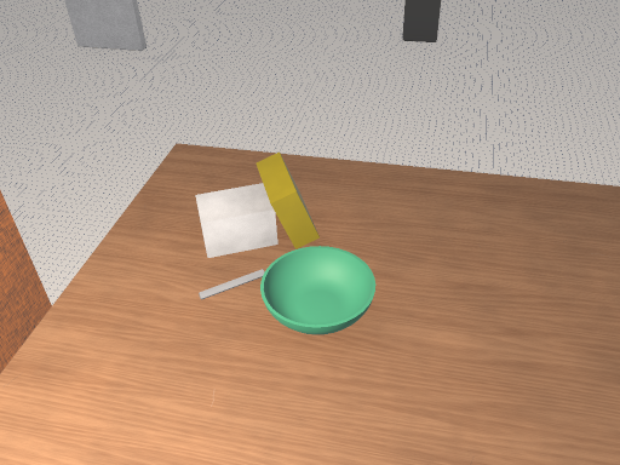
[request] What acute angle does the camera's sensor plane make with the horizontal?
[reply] 50 degrees
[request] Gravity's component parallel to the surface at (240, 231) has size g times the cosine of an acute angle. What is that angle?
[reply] 0 degrees
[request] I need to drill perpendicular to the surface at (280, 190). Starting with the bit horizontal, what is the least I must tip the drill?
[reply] 71 degrees
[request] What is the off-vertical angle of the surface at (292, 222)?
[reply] 0 degrees
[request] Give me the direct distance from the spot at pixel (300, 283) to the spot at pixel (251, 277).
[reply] 5.2 cm
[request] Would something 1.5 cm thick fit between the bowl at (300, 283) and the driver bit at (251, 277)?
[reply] Yep
